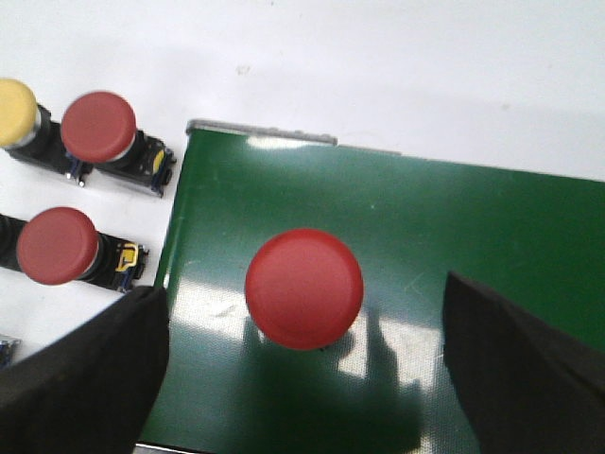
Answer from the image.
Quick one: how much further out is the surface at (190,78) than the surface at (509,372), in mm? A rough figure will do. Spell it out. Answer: two hundred thirty-nine millimetres
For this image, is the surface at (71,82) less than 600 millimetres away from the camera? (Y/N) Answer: Y
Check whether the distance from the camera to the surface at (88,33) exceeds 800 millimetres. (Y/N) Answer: N
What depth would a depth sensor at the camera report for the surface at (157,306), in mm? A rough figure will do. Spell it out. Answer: one hundred four millimetres
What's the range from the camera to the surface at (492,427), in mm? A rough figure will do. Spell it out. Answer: ninety-three millimetres
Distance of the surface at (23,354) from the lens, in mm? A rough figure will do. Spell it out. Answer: two hundred eighty-four millimetres
